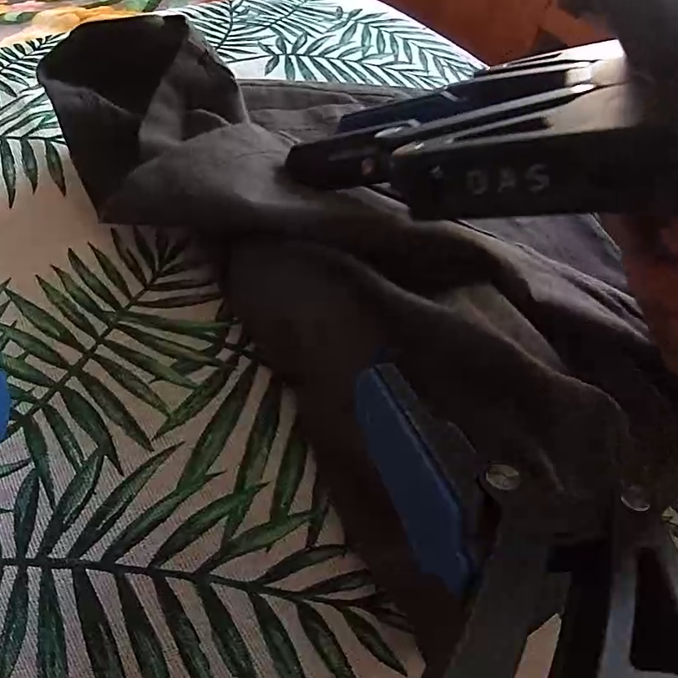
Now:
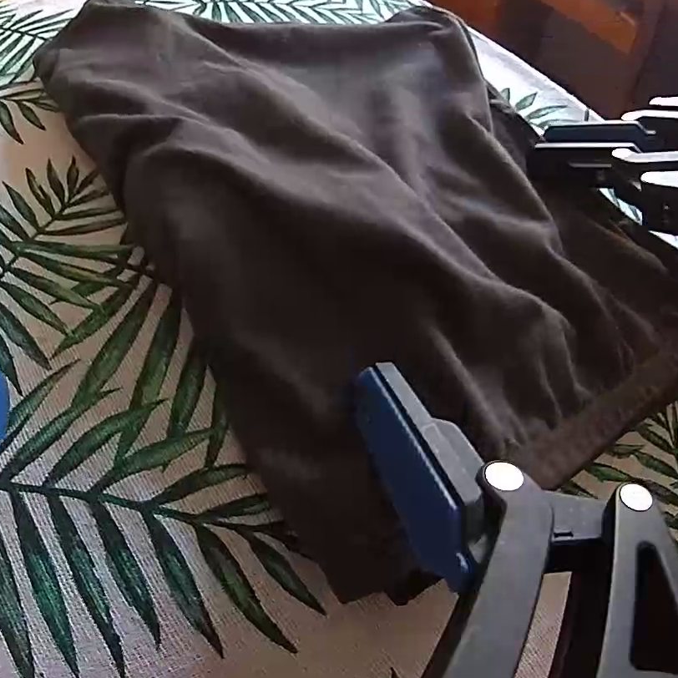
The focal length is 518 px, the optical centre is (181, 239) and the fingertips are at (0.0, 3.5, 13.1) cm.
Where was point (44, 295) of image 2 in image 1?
[142, 372]
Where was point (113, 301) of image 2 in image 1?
[214, 382]
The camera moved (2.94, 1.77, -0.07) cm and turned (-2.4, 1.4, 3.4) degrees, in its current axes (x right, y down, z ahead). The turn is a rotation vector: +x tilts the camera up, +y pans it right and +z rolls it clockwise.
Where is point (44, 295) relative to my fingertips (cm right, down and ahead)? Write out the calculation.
Match in image 1: (142, 372)
Lens distortion: small
With the camera's turn undone = (142, 372) rotated by (2.4, -1.4, -3.4) degrees = (137, 352)
Shift in x = 137 - 44 = 93 px
Pixels from centre = 137 - 181 = -44 px
Depth = (focal length · move right - pixels from centre · move ahead) / shift = (518 · 2.94 - (-44) · (-0.07)) / 93 = (1522.92 - 3.08) / 93 = 1519.84 / 93 = 16.3 cm
Right of the camera = (x - centre x) · depth / focal length = (44 - 181) · 16.3 / 518 = -4.3 cm
Down from the camera = (y - centre y) · depth / focal length = (295 - 239) · 16.3 / 518 = 1.8 cm
Offset = (right, down, depth) - fingertips = (-4.3, 1.8, 16.3) - (0.0, 3.5, 13.1) = (-4.3, -1.7, 3.2) cm
Between the fingers? no
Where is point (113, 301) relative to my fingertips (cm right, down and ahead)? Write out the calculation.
Match in image 1: (214, 382)
Lens distortion: small
With the camera's turn undone = (214, 382) rotated by (2.4, -1.4, -3.4) degrees = (209, 357)
Shift in x = 209 - 113 = 96 px
Pixels from centre = 209 - 181 = 28 px
Depth = (focal length · move right - pixels from centre · move ahead) / shift = (518 · 2.94 - 28 · (-0.07)) / 96 = (1522.92 - (-1.96)) / 96 = 1524.88 / 96 = 15.9 cm
Right of the camera = (x - centre x) · depth / focal length = (113 - 181) · 15.9 / 518 = -2.1 cm
Down from the camera = (y - centre y) · depth / focal length = (301 - 239) · 15.9 / 518 = 1.9 cm
Offset = (right, down, depth) - fingertips = (-2.1, 1.9, 15.9) - (0.0, 3.5, 13.1) = (-2.1, -1.6, 2.8) cm
Between the fingers? no
